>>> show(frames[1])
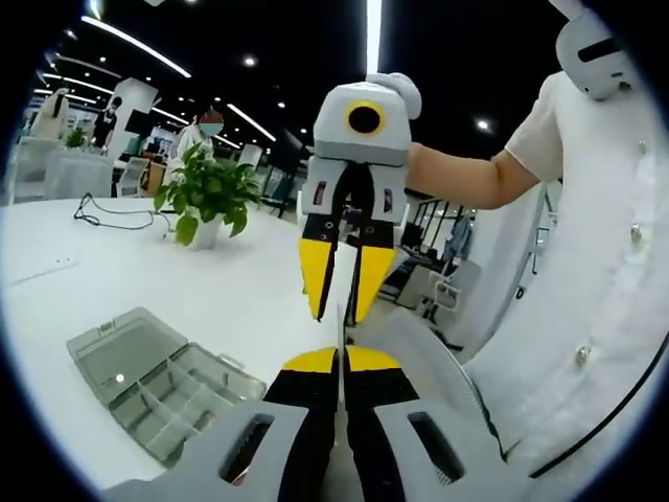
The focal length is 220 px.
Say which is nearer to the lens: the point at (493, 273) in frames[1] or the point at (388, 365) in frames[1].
point at (388, 365) in frames[1]
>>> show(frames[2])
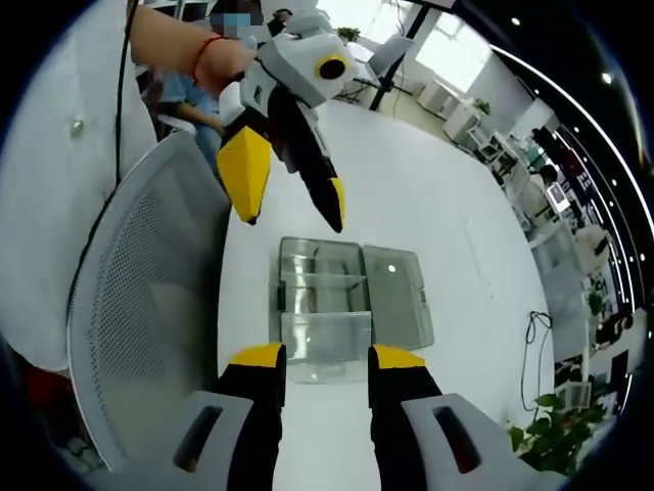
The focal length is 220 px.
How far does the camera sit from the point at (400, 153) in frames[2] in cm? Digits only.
57.8
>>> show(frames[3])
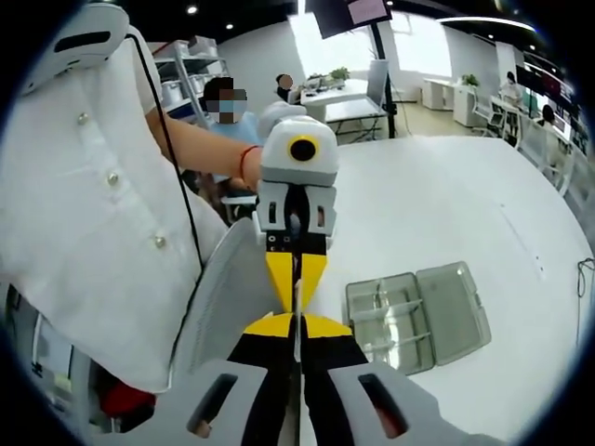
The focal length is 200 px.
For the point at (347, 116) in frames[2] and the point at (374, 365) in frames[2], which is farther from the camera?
point at (347, 116) in frames[2]
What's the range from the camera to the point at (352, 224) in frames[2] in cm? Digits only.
38.7
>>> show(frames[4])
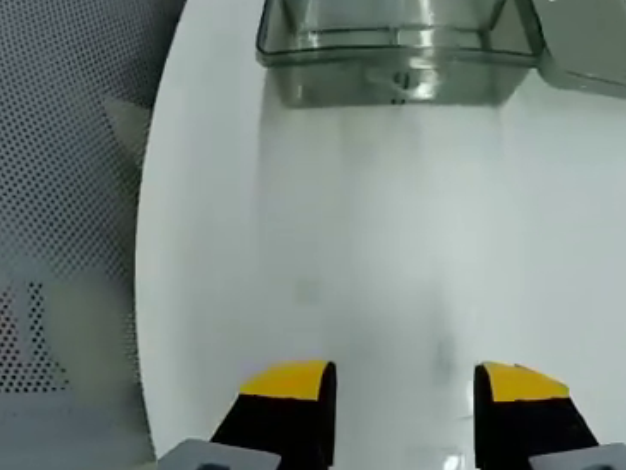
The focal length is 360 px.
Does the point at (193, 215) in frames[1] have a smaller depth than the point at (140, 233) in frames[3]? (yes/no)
no
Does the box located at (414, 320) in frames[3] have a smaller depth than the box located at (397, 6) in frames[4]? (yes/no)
no
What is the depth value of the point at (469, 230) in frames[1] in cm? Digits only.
260.7
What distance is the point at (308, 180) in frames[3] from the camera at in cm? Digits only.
19.6
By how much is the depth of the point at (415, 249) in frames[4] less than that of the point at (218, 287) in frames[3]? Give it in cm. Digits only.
10.6
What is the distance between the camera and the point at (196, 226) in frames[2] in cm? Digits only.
26.1
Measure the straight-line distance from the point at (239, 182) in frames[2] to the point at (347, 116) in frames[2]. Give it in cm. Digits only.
66.3
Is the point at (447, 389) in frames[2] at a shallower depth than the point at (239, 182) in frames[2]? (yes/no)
no
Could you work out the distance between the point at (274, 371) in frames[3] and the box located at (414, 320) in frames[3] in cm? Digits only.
29.5
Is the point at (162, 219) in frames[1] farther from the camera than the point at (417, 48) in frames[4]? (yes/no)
yes
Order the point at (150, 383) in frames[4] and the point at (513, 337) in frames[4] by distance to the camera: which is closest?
point at (513, 337) in frames[4]
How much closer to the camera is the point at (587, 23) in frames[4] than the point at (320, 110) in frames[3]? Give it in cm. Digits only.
187.9
